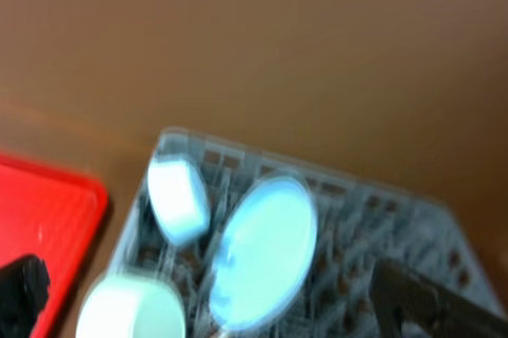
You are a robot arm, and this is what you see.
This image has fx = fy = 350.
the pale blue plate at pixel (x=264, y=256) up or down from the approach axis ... down
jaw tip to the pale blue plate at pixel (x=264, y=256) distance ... 33.0 cm
